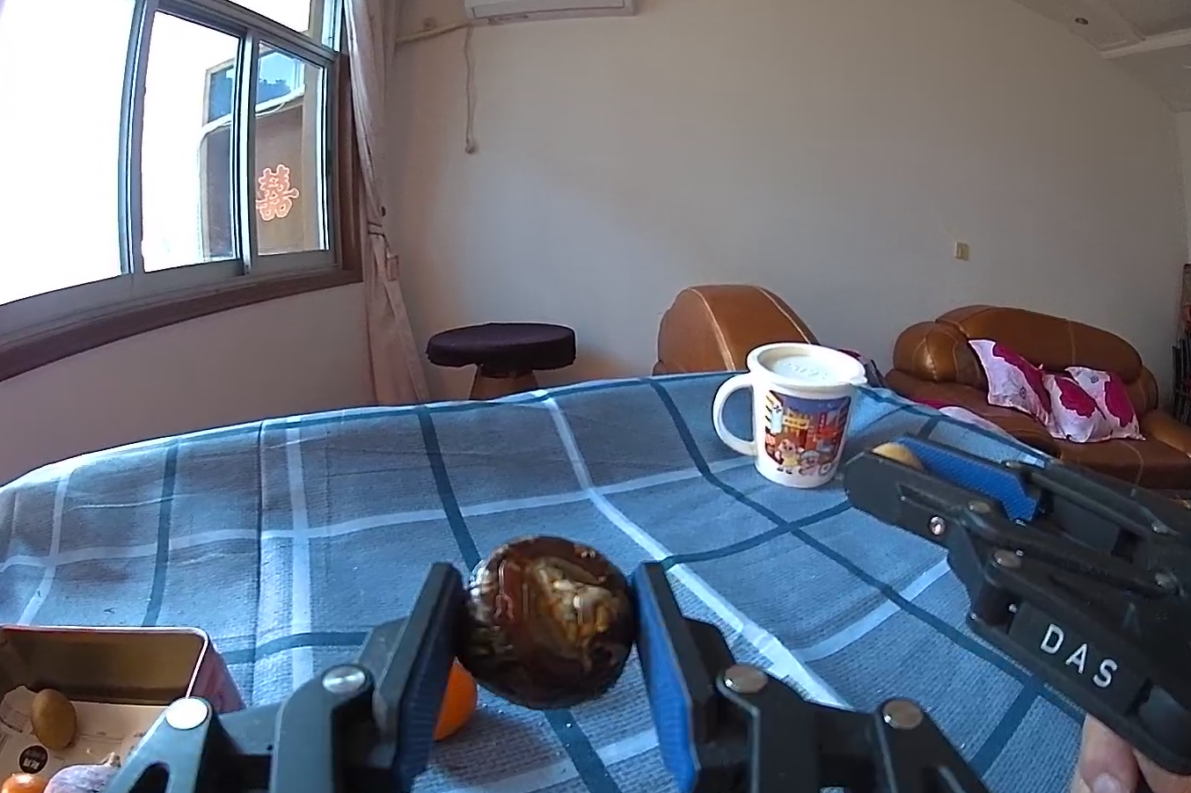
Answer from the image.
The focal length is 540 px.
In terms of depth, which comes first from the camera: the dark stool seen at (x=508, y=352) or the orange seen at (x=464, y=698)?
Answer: the orange
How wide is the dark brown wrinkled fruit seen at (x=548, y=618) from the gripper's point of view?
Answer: approx. 0.035 m
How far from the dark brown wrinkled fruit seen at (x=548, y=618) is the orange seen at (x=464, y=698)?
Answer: approx. 0.118 m
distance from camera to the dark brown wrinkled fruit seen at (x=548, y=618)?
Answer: approx. 0.101 m
